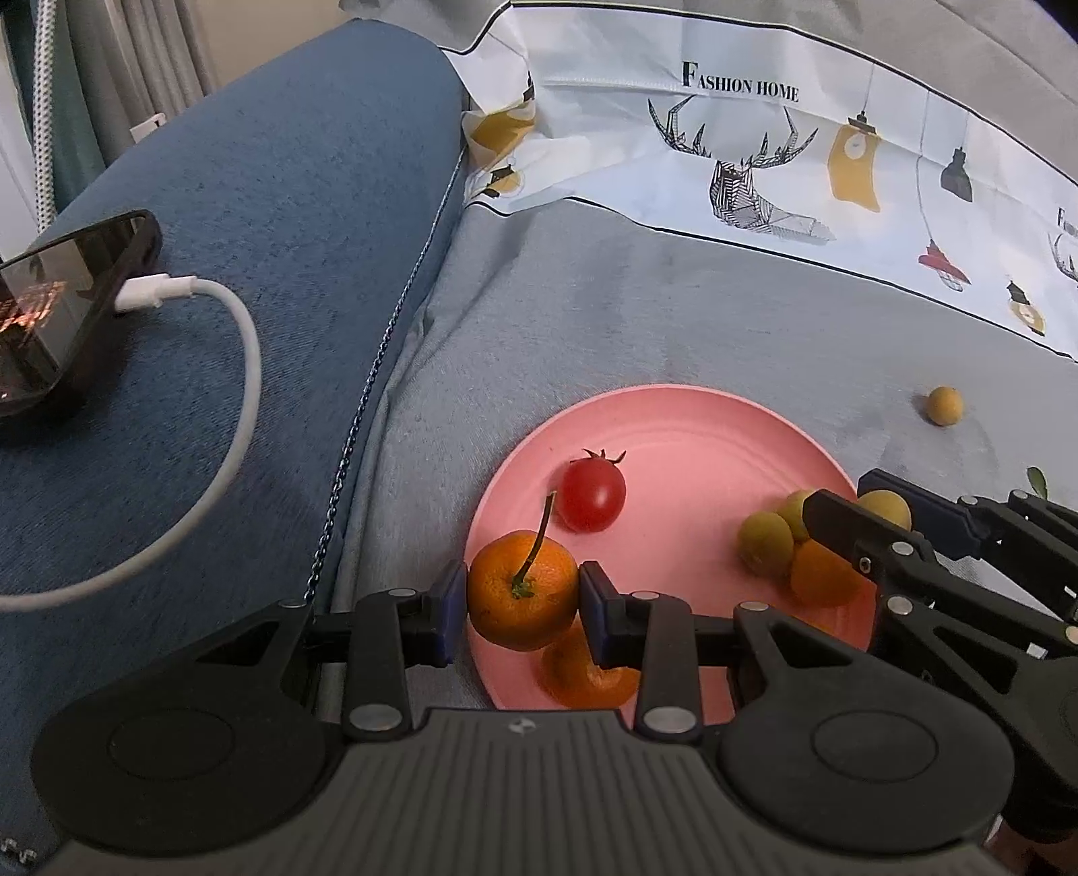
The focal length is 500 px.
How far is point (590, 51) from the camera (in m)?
0.378
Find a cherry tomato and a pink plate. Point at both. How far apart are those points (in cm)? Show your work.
Cherry tomato: pixel (593, 494), depth ≈ 22.1 cm
Pink plate: pixel (708, 439), depth ≈ 25.0 cm
Difference across the image ≈ 7.0 cm
Depth difference = 25.0 - 22.1 = 2.9 cm
Total distance = √(difference across the image² + depth difference²) = √(7.0² + 2.9²) = 7.6 cm
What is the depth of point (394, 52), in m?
0.291
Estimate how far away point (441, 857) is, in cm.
3.7
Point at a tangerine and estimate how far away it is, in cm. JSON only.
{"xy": [523, 590], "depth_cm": 13.8}
